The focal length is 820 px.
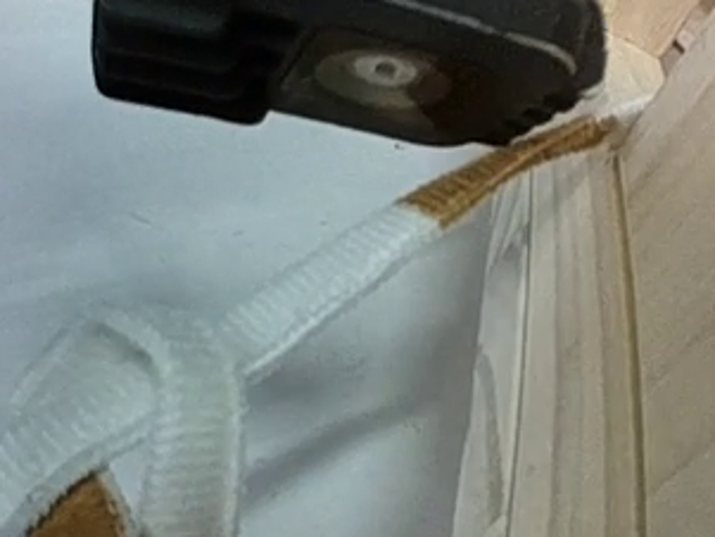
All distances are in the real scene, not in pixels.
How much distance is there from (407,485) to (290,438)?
0.111 feet

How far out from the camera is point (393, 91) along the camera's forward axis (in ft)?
0.332

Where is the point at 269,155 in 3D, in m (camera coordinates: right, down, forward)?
(-0.031, -0.040, 0.287)

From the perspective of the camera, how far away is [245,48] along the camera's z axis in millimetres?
91

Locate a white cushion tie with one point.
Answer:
[157, 424]

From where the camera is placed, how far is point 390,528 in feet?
0.662

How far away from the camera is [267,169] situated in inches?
11.09

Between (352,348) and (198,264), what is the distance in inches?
2.05

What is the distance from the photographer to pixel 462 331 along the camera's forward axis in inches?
10.32

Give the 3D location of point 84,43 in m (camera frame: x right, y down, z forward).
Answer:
(-0.105, -0.089, 0.298)

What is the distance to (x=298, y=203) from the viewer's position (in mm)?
275

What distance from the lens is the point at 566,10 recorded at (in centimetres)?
8.3

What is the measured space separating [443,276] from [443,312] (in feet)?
0.054

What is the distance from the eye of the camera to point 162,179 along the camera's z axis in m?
0.260
